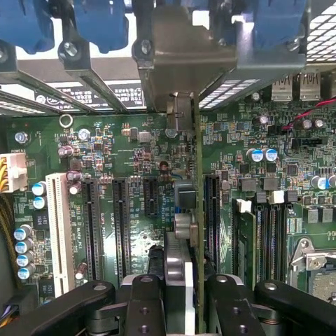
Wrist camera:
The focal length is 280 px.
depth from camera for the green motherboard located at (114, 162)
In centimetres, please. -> The camera is 18.6 cm from the green motherboard located at (114, 162).
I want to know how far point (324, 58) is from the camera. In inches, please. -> I'd say 5.7 in.
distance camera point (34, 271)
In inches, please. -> Estimated at 7.4 in.
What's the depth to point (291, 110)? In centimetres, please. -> It's roughly 18.8 cm from the lens.
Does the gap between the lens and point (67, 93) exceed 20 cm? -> no
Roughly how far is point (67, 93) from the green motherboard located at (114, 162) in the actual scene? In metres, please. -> Roughly 0.076 m.
